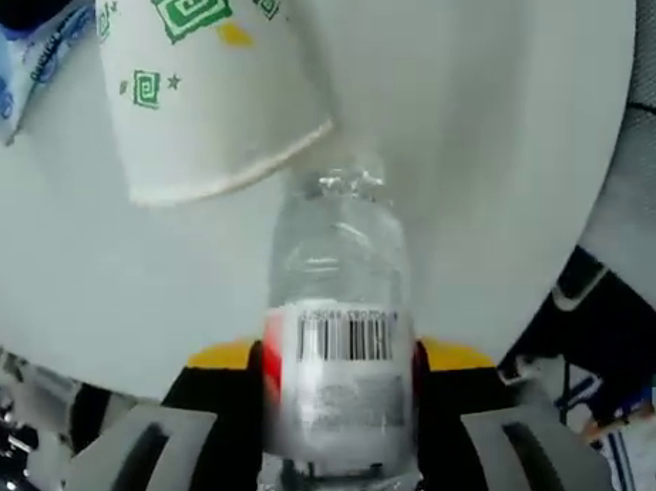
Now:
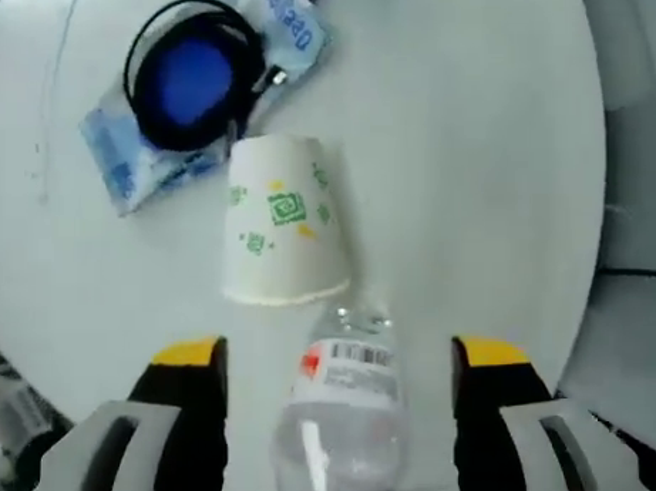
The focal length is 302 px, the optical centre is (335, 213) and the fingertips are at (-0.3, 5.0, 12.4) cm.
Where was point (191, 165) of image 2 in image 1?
[65, 31]
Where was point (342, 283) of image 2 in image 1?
[318, 127]
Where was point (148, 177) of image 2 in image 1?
[23, 76]
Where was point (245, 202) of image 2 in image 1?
[118, 24]
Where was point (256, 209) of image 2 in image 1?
[138, 28]
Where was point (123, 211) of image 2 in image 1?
[8, 136]
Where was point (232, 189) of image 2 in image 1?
[100, 16]
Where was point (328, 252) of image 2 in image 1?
[282, 69]
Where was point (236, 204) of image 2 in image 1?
[108, 34]
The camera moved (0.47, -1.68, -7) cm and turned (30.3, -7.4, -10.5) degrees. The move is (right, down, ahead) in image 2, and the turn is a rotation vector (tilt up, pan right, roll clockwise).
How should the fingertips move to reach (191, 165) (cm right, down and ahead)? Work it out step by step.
Match in image 1: (65, 31)
Lens distortion: too large to triangulate
Depth by eye ≈ 19.6 cm
Right of the camera ≈ -10.3 cm
Down from the camera ≈ -3.4 cm
Offset = (right, down, depth) − fingertips = (-10.3, -3.4, 19.6) − (-0.3, 5.0, 12.4) = (-10.0, -8.4, 7.2) cm
Between the fingers? no
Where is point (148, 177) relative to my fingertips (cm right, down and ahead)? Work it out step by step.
Match in image 1: (23, 76)
Lens distortion: too large to triangulate
Depth by eye ≈ 19.6 cm
Right of the camera ≈ -14.2 cm
Down from the camera ≈ -2.7 cm
Offset = (right, down, depth) − fingertips = (-14.2, -2.7, 19.6) − (-0.3, 5.0, 12.4) = (-13.9, -7.7, 7.2) cm
Between the fingers? no
